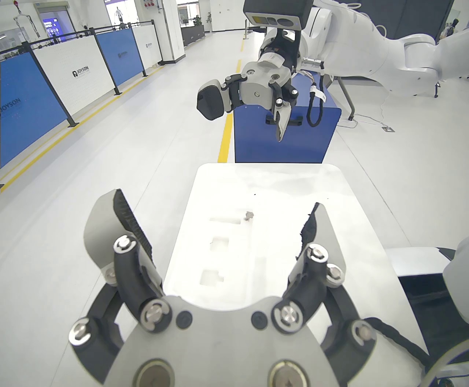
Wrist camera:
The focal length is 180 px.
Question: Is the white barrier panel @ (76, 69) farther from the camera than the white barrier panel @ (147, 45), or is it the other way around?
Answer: the white barrier panel @ (147, 45)

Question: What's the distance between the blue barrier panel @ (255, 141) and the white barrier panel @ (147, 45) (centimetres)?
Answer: 585.3 cm

